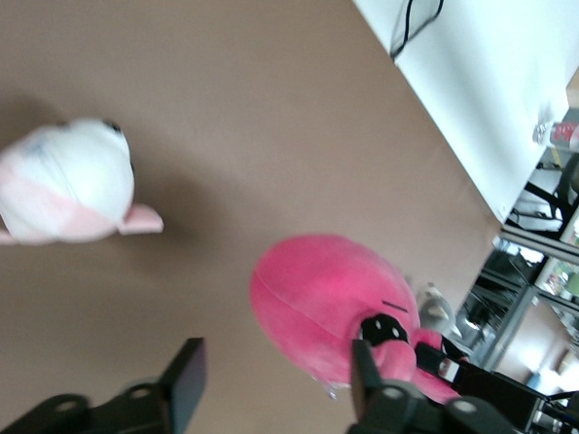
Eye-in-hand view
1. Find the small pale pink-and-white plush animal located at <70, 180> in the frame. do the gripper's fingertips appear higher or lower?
The gripper's fingertips are lower in the frame.
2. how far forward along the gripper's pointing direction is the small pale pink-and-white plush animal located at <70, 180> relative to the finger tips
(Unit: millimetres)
145 mm ahead.
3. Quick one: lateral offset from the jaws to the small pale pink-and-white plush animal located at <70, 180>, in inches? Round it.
Close to 7 in left.
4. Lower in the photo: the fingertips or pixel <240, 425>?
Pixel <240, 425> is lower in the photo.
